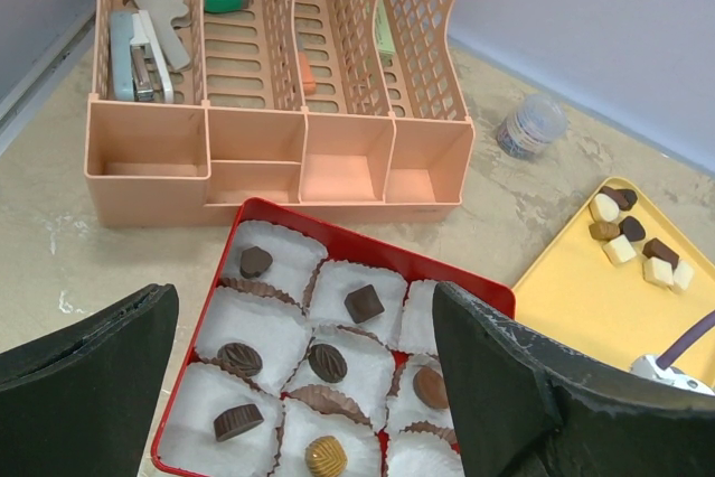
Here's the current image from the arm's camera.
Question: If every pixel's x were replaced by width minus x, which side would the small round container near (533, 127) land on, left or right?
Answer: left

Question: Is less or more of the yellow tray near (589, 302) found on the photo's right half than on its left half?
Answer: more

